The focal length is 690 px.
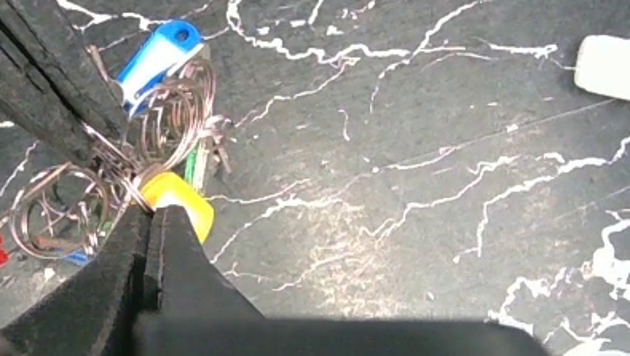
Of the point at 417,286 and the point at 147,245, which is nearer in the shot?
the point at 147,245

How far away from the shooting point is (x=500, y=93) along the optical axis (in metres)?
0.303

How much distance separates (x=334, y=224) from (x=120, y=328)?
21.3 cm

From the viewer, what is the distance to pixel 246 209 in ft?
0.937

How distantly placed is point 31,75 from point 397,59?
20.8 cm

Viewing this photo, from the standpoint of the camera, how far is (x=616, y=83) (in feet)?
0.985

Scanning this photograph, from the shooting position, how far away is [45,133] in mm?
121

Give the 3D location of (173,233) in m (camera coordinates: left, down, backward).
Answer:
(0.025, 0.010, -0.118)

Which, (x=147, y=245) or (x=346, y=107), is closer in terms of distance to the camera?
(x=147, y=245)

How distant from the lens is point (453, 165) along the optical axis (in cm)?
29.8

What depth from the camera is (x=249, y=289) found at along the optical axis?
283 millimetres

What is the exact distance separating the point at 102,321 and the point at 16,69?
0.052 m

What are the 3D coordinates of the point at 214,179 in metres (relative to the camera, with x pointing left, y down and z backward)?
(0.042, 0.001, -0.285)

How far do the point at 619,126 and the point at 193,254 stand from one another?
246 millimetres

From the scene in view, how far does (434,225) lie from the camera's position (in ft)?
0.965

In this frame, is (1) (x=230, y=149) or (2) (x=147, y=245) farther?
(1) (x=230, y=149)

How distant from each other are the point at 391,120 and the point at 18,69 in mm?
204

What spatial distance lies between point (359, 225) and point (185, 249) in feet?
0.603

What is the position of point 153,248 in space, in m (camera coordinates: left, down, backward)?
(0.027, 0.012, -0.113)

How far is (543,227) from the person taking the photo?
0.300 metres

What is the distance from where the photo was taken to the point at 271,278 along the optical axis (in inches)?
11.18
